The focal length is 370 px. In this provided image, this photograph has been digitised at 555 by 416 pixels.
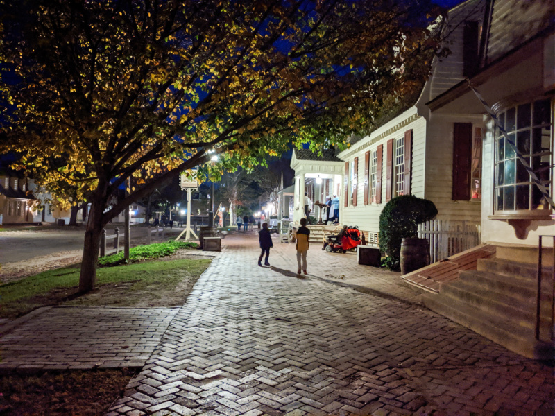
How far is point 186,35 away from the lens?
879 centimetres

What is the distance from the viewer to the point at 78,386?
361cm

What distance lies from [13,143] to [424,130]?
11.6 m

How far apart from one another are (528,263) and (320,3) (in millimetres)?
6122

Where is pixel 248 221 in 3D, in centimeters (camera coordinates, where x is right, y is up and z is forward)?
(-331, -152, 4141)

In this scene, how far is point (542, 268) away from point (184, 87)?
7417mm

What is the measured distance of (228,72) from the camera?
7.24 m

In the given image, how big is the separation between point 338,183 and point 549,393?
2059cm

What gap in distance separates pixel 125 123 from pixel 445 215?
34.3ft

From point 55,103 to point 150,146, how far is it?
4.06 m

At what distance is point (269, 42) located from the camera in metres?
7.38

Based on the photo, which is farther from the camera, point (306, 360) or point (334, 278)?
point (334, 278)

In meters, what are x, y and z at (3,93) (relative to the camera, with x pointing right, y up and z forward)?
(-6.16, 2.58, 8.30)

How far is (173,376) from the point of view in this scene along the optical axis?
3938mm

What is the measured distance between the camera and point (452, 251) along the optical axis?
9992mm

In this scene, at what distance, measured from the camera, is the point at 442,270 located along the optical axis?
8.48 metres

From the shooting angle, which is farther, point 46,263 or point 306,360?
point 46,263

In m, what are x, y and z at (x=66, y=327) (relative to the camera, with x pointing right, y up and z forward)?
(-3.04, -1.72, 5.30)

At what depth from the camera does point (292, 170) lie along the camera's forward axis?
5116 centimetres

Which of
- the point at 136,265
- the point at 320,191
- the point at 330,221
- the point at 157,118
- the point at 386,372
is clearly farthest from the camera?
the point at 320,191

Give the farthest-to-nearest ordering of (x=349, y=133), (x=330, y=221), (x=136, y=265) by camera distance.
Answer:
1. (x=330, y=221)
2. (x=136, y=265)
3. (x=349, y=133)

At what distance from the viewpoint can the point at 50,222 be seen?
54.7m

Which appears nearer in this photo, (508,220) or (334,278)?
(508,220)
